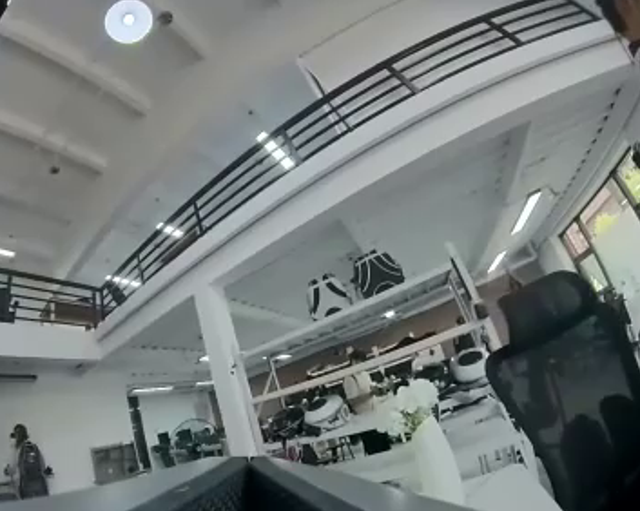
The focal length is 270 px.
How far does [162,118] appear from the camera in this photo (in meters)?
3.943

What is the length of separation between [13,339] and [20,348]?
16.0 centimetres

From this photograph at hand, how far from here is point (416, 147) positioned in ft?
6.702

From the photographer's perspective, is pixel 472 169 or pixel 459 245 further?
pixel 459 245

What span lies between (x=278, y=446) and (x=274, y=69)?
4.340 meters

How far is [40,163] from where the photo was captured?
11.742ft

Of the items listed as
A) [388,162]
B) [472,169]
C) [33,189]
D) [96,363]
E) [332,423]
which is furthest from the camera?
[33,189]

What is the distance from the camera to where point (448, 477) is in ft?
1.223

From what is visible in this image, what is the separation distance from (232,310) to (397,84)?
3.203 meters

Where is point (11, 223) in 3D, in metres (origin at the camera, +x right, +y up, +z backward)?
(-6.769, 1.234, -3.890)

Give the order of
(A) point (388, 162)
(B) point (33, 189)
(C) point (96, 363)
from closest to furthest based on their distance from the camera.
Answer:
(A) point (388, 162)
(C) point (96, 363)
(B) point (33, 189)

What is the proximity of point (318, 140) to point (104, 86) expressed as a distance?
369.0 cm

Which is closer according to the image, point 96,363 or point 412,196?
point 412,196

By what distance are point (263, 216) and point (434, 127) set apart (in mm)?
1512

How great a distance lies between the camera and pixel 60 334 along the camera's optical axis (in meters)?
2.612

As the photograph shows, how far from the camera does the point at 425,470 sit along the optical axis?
1.301 ft

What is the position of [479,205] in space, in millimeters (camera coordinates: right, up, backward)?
(1944, 657, -3321)

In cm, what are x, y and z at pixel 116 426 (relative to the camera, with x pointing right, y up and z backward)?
(-353.4, -293.8, -329.3)

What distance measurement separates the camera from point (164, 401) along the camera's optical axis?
16.766ft

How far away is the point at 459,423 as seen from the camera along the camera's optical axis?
6.238 ft

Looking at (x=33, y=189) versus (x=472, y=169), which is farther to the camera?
(x=33, y=189)

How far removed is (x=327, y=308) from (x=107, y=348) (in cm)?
322.5

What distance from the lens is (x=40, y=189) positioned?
3.895 metres
